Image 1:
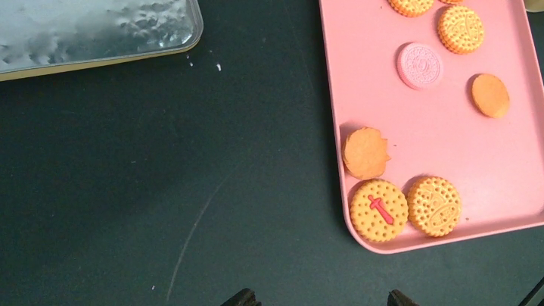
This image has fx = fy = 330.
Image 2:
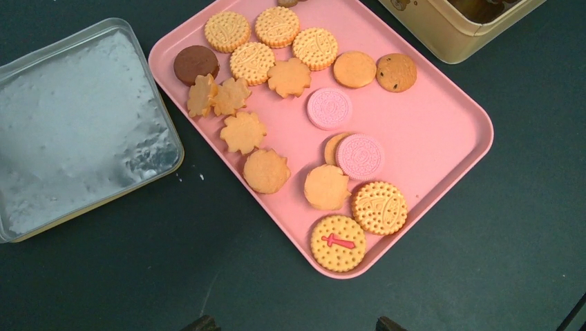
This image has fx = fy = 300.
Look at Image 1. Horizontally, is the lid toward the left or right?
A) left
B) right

A

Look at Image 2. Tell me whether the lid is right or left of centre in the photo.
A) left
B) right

A

